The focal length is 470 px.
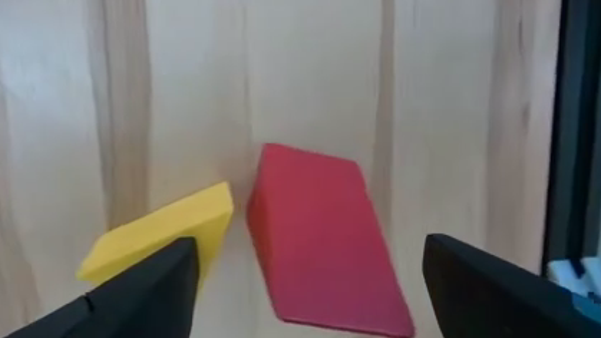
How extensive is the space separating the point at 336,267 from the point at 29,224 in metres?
0.09

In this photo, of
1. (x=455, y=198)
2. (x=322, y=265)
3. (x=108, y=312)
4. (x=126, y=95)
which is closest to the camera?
(x=108, y=312)

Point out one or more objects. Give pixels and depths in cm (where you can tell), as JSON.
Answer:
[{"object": "red wedge", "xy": [326, 242], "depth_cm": 10.7}, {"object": "yellow wedge", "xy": [161, 232]}]

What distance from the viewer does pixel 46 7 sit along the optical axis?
0.12 m

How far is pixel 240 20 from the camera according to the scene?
0.430 feet

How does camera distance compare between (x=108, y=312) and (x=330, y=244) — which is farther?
(x=330, y=244)

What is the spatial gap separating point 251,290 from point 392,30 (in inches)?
3.57

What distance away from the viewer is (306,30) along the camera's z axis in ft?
0.45

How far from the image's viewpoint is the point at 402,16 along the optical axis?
0.14 meters

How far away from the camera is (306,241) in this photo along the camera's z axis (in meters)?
0.11

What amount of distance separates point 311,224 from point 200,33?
6.2 cm

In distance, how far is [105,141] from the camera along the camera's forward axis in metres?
0.13

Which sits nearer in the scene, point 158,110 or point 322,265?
point 322,265

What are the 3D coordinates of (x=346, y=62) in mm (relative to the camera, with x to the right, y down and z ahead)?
(13, -32, 140)

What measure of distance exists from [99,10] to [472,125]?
4.60 inches

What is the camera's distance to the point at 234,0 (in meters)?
0.13

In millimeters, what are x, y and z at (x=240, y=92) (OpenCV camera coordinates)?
(-18, -22, 135)

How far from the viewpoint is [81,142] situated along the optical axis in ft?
0.42
